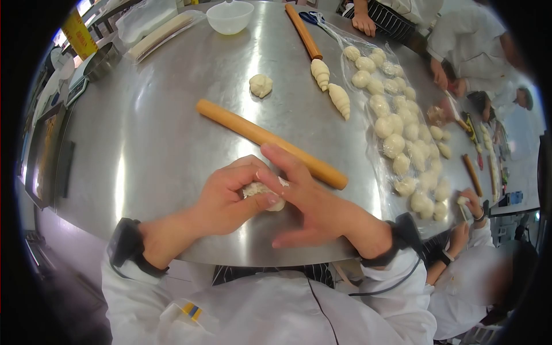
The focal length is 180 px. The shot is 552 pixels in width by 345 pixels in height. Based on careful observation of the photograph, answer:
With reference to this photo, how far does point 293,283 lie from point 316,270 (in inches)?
6.82

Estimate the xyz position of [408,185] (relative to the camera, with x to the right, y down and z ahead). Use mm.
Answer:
(276, 24, 314)

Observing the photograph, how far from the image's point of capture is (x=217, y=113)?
0.913 ft

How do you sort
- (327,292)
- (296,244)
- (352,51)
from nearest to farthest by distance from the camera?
(296,244), (327,292), (352,51)

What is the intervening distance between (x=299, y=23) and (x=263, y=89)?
283 millimetres

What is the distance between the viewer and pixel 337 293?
0.250 m

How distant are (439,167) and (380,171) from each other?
22.7 cm

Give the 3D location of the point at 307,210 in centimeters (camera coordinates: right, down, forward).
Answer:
(3.0, 4.3, 20.8)

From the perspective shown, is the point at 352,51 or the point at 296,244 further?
the point at 352,51

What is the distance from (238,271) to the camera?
0.420 m

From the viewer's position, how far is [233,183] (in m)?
0.188

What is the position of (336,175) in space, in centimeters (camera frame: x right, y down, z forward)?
(8.9, 0.1, 28.2)

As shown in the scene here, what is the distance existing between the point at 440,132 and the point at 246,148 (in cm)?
57.7

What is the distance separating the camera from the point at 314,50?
0.340 metres

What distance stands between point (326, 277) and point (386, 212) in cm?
26.6

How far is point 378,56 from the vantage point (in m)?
0.373

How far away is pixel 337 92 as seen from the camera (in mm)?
325

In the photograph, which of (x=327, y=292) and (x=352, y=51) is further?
(x=352, y=51)

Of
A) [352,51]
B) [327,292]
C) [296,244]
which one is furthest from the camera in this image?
[352,51]

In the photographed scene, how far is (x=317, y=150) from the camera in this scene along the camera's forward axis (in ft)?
1.025

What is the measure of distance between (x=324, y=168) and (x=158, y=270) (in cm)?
31.5

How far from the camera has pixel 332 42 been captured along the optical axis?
38.3 cm
